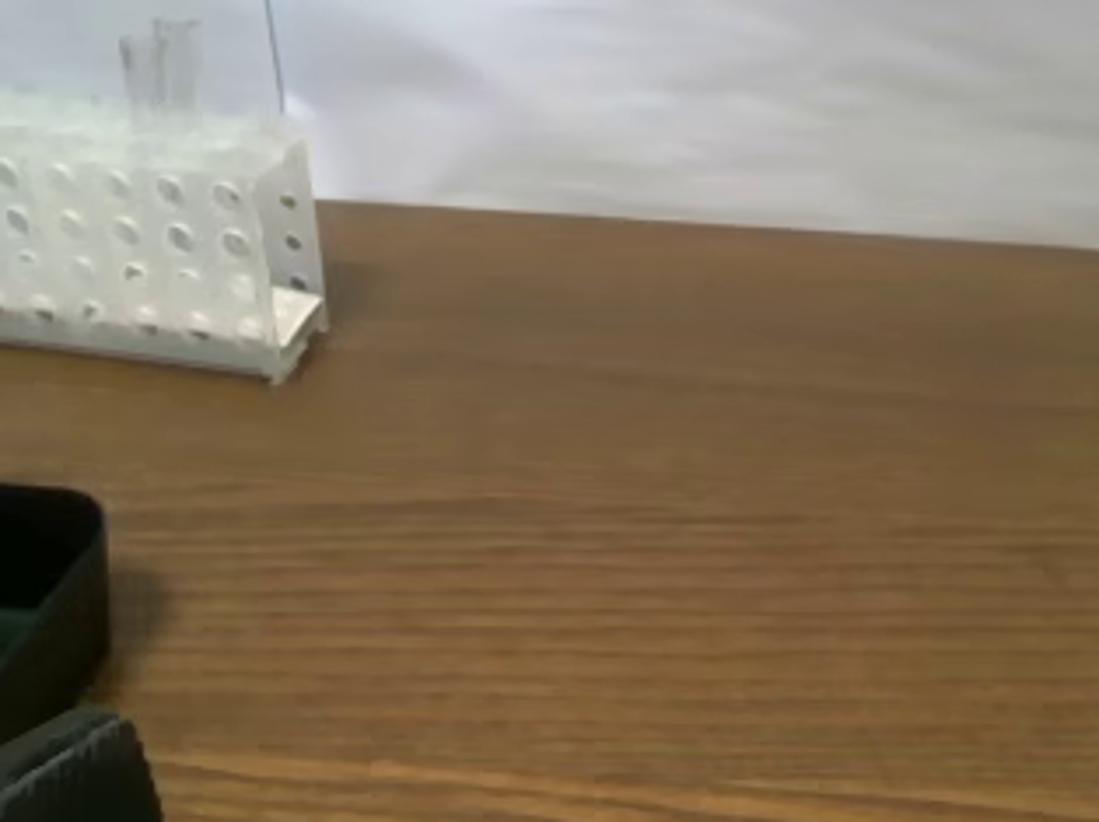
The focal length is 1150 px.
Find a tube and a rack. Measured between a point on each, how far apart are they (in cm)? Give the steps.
Tube: at (159, 68), depth ~ 44.6 cm
Rack: at (75, 232), depth ~ 44.1 cm
Offset in the image plane ~ 7.2 cm
Depth offset = 44.6 - 44.1 = 0.5 cm
Total distance = sqrt(offset in the image plane**2 + depth offset**2) = sqrt(7.2**2 + 0.5**2) = 7.2 cm
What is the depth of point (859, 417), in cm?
47.8
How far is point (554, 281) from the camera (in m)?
0.56
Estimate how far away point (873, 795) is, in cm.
31.3
